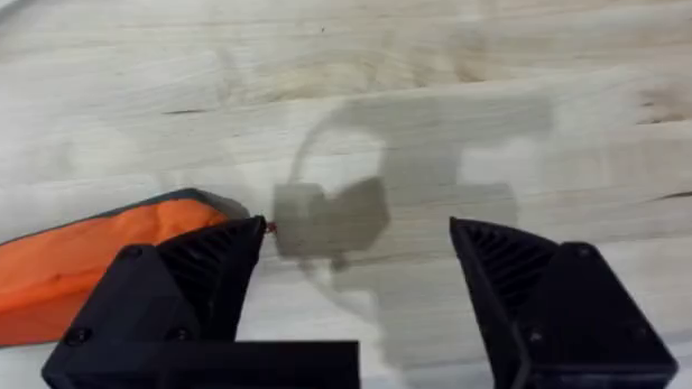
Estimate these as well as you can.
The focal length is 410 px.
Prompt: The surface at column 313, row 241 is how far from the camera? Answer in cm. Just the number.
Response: 33

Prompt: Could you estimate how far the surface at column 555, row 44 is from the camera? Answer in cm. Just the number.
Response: 31

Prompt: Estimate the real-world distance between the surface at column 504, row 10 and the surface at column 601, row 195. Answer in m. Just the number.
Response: 0.17

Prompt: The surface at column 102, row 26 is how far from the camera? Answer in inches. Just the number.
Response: 13

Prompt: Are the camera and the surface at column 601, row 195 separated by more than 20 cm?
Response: Yes

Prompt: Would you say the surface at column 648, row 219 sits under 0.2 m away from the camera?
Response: No

